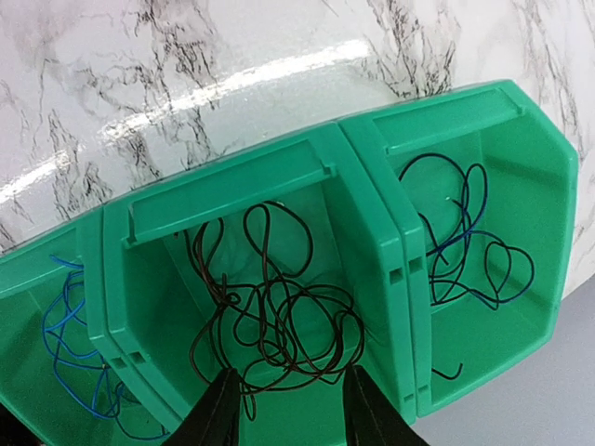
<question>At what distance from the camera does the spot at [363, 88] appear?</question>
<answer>~17.1 cm</answer>
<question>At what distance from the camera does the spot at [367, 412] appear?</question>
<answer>~6.8 cm</answer>
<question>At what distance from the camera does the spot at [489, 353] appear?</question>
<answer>~17.6 cm</answer>
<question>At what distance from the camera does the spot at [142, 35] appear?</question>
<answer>~14.1 cm</answer>
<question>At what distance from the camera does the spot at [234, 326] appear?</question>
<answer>~20.2 cm</answer>
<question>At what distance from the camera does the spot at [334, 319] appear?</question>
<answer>~21.2 cm</answer>
